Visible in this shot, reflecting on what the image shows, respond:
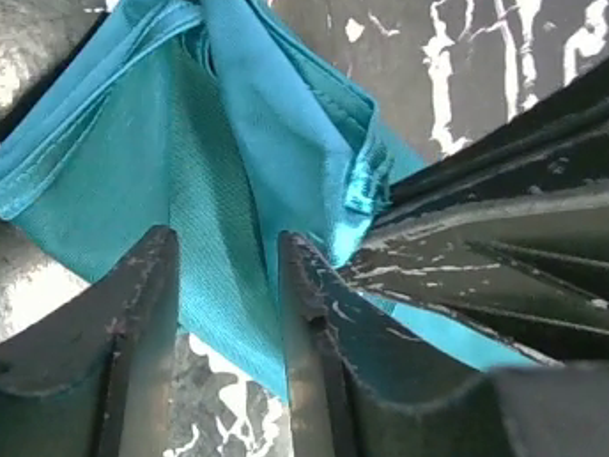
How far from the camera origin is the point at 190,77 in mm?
167

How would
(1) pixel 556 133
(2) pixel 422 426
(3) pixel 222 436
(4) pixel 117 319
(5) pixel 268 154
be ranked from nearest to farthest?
1. (2) pixel 422 426
2. (4) pixel 117 319
3. (1) pixel 556 133
4. (5) pixel 268 154
5. (3) pixel 222 436

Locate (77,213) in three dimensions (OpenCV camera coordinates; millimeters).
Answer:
(-53, -3, 156)

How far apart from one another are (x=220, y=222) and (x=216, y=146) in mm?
19

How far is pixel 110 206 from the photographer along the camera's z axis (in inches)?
6.25

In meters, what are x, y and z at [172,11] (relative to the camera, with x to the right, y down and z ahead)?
(-0.031, -0.051, 0.158)

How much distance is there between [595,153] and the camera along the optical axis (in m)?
0.118

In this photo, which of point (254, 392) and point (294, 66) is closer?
point (294, 66)

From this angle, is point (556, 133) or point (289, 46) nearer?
point (556, 133)

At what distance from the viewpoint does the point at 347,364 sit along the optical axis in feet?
0.257

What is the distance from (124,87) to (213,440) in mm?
116

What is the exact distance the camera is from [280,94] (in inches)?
5.78

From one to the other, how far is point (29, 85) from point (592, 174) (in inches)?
4.85

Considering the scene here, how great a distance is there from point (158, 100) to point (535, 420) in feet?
0.463

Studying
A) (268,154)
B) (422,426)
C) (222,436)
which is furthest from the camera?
(222,436)

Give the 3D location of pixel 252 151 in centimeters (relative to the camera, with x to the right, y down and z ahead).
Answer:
(-1.2, -1.7, 15.4)

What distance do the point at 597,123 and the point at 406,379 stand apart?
7.5 centimetres

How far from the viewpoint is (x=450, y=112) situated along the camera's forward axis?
24.1cm

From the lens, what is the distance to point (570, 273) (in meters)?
0.139

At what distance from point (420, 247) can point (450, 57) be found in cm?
10.9

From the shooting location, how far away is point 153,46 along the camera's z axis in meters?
0.158

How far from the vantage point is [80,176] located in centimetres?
15.6

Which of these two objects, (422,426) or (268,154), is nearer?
(422,426)
